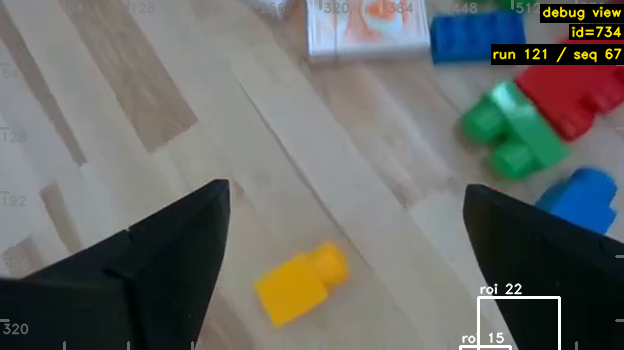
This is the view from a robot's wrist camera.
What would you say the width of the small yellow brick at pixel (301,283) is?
32 millimeters
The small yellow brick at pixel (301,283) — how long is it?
60 millimeters
